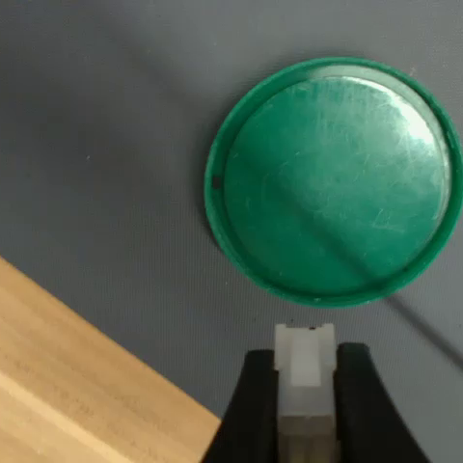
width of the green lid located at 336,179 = 9 centimetres
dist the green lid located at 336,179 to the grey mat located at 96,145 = 8 centimetres
